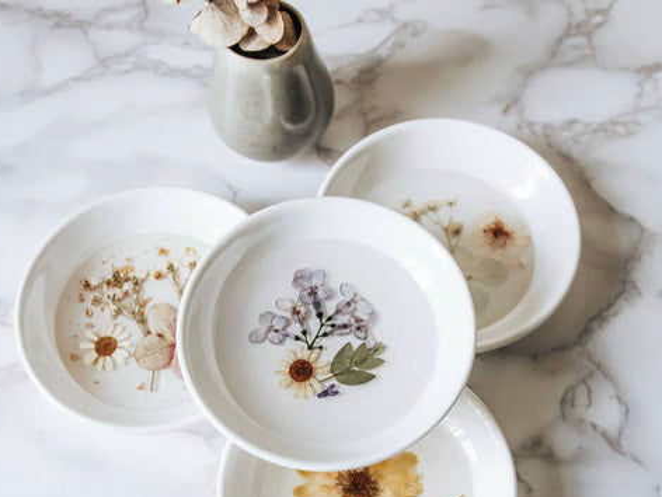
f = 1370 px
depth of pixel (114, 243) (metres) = 0.525
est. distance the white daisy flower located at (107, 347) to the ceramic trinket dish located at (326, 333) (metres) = 0.095
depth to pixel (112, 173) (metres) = 0.548
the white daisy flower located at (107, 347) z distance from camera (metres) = 0.512
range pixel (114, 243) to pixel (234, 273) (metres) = 0.079
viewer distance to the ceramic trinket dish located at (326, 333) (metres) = 0.462
